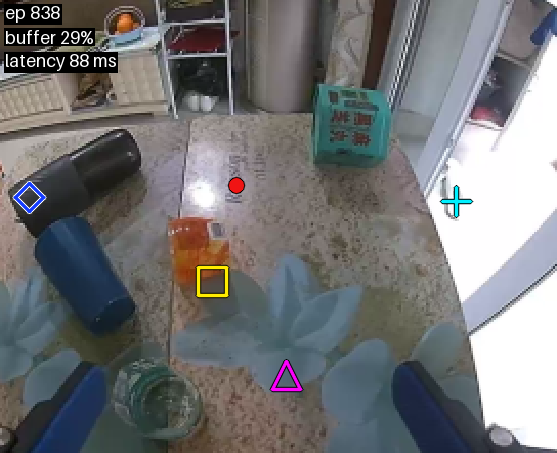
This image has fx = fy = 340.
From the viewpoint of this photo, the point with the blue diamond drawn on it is 0.330 m away.
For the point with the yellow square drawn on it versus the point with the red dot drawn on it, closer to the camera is the point with the yellow square drawn on it.
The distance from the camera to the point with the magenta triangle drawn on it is 0.304 m.
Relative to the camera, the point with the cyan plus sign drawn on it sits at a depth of 1.458 m.
